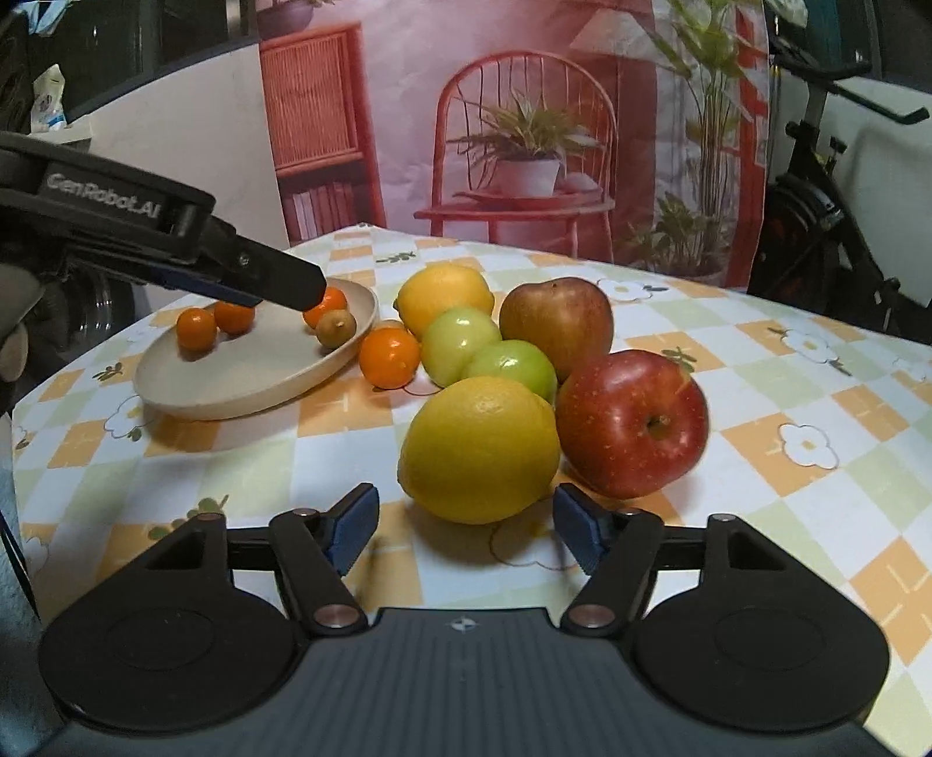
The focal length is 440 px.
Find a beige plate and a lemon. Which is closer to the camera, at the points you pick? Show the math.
Beige plate: pixel (254, 371), depth ≈ 28.5 cm
Lemon: pixel (480, 450), depth ≈ 12.4 cm
Depths: 12.4 < 28.5
Closer: lemon
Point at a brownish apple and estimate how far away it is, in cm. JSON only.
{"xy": [564, 316], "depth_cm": 22.0}
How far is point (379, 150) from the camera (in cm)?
76.6
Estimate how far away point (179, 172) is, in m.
0.931
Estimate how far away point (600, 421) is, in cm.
15.2
